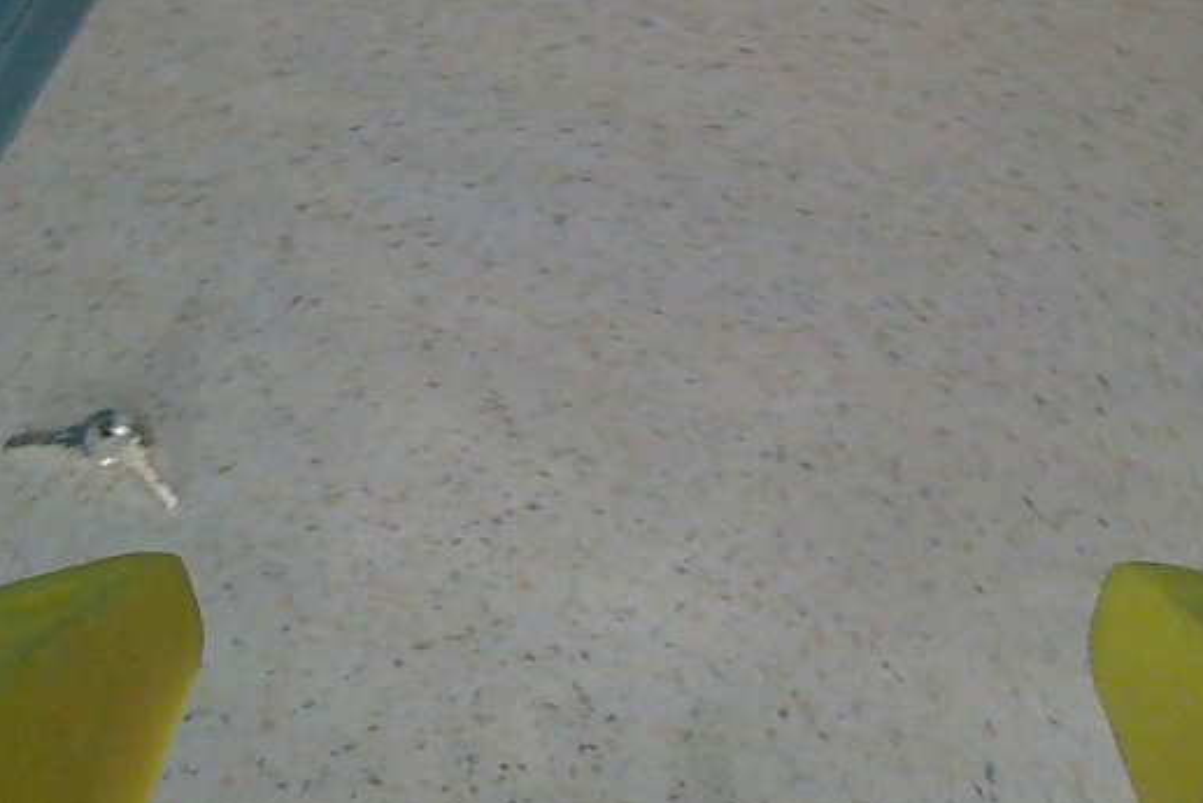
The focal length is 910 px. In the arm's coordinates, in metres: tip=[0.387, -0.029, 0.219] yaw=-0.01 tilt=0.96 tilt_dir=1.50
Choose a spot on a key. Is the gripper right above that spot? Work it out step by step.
Key: at (98, 441)
Where the gripper would land: (587, 700)
Offset right in the picture ≈ -0.165 m
Offset up in the picture ≈ 0.075 m
Picture right, in the arm's axes = (cos(yaw), sin(yaw)) = (cos(-0.01), sin(-0.01)) = (1.000, -0.010)
Picture up, in the arm's axes = (-sin(yaw), cos(yaw)) = (0.010, 1.000)
Move = offset right × picture right + offset up × picture up = -0.165 × (1.000, -0.010) + 0.075 × (0.010, 1.000) = (-0.164, 0.077) m
New position = tip + move = (0.387, -0.029) + (-0.164, 0.077) = (0.223, 0.048) m
Distance to move = √((-0.164)² + 0.077²) = 0.181 m
Lined up (within 0.02 m)? 0.181 ≥ 0.02, so no
